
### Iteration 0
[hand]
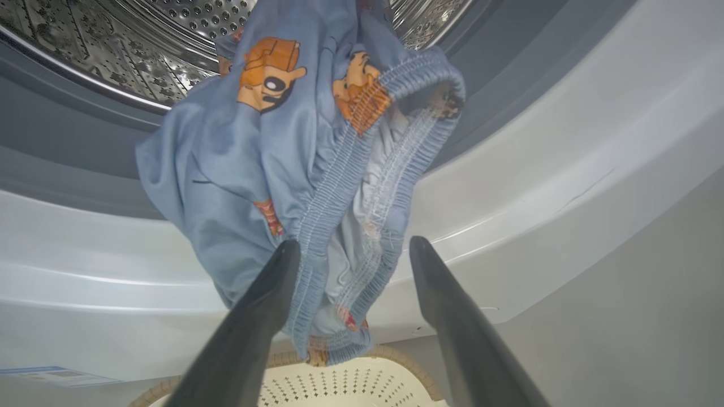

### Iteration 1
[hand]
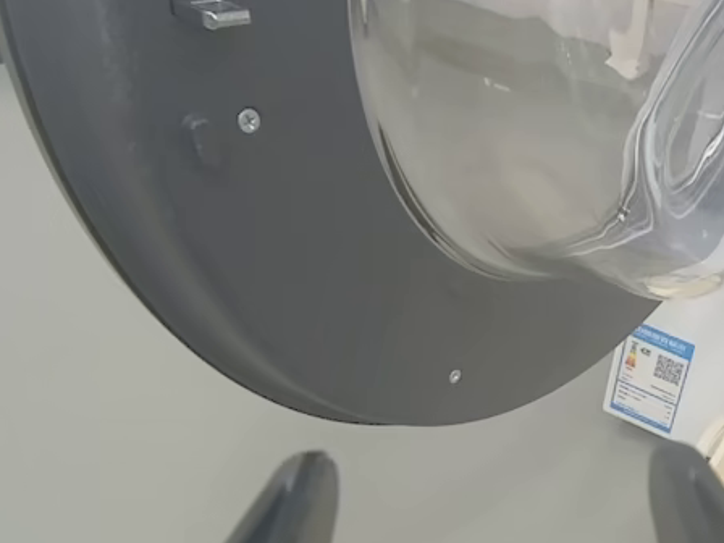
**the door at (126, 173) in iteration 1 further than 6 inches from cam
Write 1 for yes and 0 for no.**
1

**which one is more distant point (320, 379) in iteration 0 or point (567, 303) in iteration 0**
Point (567, 303) in iteration 0

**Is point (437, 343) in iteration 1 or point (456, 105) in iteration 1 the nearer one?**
Point (456, 105) in iteration 1

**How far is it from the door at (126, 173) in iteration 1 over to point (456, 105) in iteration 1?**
Roughly 4.4 inches

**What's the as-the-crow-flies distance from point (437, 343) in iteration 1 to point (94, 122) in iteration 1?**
Roughly 7.2 inches

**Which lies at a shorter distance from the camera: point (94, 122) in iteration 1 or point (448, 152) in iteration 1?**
Point (94, 122) in iteration 1

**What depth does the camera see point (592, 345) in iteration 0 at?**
Roughly 14.6 inches

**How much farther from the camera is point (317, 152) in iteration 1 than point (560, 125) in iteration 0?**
6.0 inches

